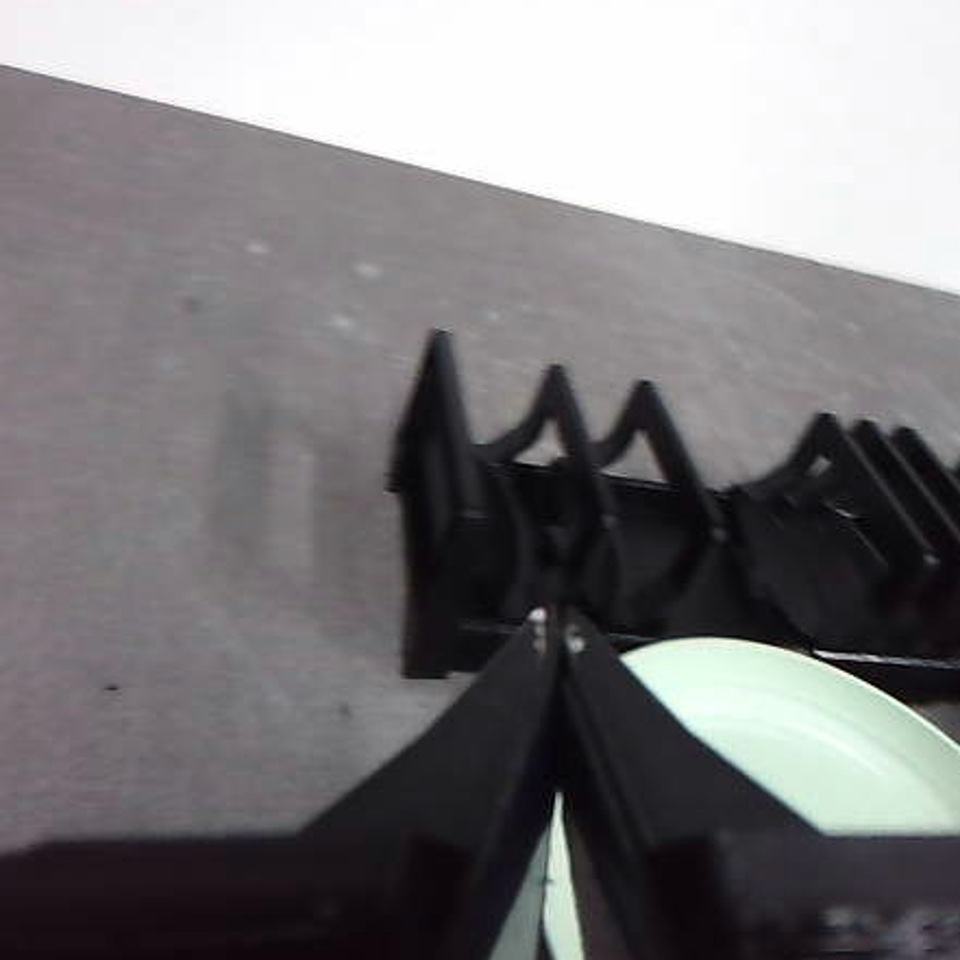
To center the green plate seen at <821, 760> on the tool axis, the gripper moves 101 mm right and 176 mm down.
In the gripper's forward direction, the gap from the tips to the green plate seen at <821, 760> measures 210 mm.
